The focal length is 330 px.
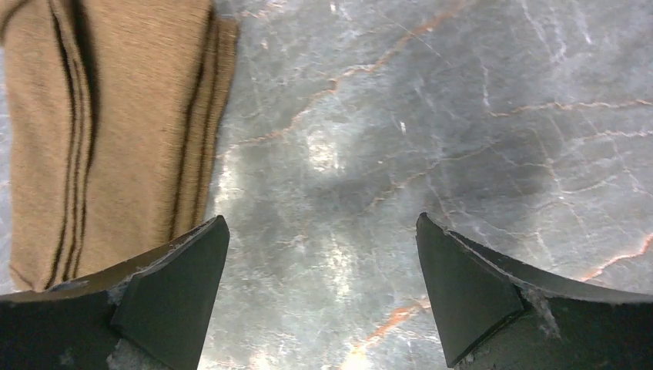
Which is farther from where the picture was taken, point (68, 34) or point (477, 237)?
point (68, 34)

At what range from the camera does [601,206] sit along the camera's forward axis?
0.434 ft

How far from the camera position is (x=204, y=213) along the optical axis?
0.682ft

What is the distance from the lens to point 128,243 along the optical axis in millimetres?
226

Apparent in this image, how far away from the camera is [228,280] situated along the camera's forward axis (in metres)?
0.21

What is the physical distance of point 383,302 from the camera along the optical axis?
0.17 meters

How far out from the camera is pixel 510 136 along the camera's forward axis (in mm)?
139

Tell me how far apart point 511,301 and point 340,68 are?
123 millimetres

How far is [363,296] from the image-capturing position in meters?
0.18

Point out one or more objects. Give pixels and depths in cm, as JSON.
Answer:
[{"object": "napkin", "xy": [115, 116], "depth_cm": 21.6}]

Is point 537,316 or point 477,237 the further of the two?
point 477,237

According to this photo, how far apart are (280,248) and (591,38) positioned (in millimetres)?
169

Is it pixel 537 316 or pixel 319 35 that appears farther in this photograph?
pixel 319 35

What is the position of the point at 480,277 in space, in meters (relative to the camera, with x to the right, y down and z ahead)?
(0.042, 0.025, 0.089)

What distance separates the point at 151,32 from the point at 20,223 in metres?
0.19

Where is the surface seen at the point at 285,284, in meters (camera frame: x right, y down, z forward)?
(-0.023, 0.058, 0.196)

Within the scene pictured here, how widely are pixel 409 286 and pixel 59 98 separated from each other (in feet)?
0.81

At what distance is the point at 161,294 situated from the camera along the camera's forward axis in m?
0.09
